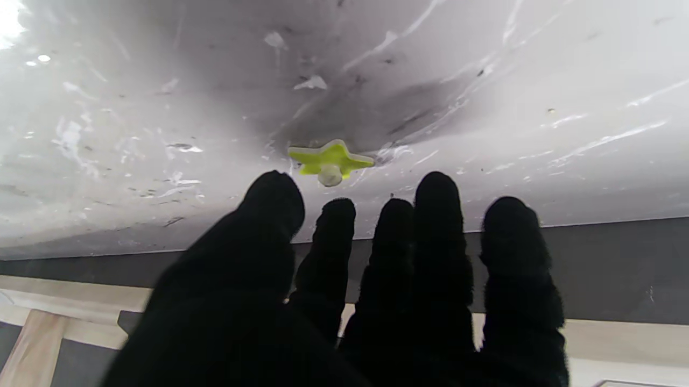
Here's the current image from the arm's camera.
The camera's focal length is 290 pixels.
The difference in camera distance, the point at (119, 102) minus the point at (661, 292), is -136 mm.
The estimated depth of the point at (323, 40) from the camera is 87 mm.
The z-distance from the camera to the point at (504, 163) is 162 mm.
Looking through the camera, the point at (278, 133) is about 138 mm away.
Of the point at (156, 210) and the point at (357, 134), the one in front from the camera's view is the point at (357, 134).
